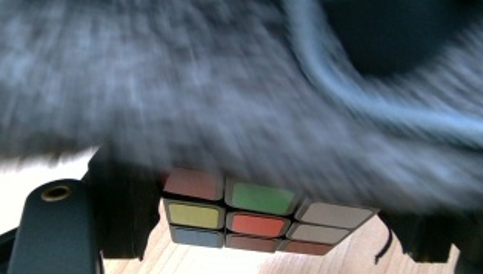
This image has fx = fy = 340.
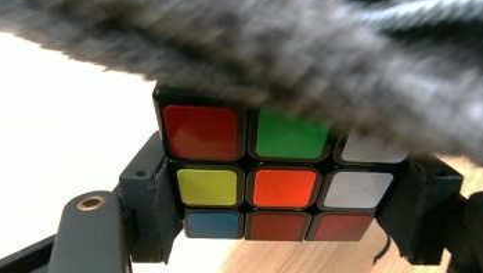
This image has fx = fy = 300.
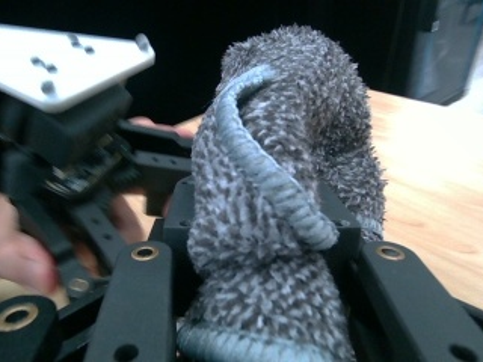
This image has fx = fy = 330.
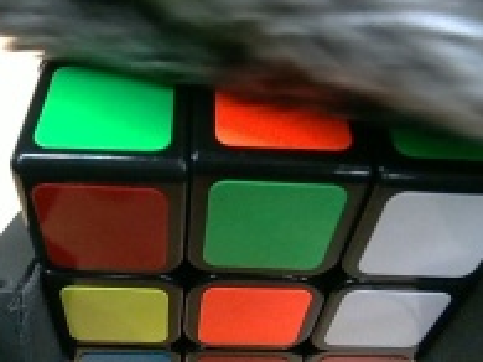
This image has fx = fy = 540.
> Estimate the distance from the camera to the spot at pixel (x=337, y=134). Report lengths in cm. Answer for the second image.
Close to 7.5 cm.
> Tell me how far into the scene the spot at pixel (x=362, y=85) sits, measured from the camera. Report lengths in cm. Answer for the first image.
It's about 6.2 cm away.
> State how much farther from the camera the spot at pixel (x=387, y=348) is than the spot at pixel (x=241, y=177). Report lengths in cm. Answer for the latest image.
The spot at pixel (x=387, y=348) is farther by 2.9 cm.
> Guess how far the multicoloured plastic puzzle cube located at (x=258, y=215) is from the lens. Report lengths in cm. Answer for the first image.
The camera is 10.1 cm from the multicoloured plastic puzzle cube located at (x=258, y=215).
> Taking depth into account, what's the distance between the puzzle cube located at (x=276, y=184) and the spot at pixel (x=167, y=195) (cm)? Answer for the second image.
Roughly 3.0 cm in a straight line.
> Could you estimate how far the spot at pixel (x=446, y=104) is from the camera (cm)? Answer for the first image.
Looks like 6.4 cm.
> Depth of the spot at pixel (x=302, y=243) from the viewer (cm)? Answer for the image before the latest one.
Roughly 6.8 cm.
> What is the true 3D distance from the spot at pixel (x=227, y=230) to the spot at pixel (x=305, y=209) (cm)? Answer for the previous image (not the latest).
Best guess: 1.7 cm.
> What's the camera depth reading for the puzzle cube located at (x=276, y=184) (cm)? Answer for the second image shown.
Around 8.4 cm.
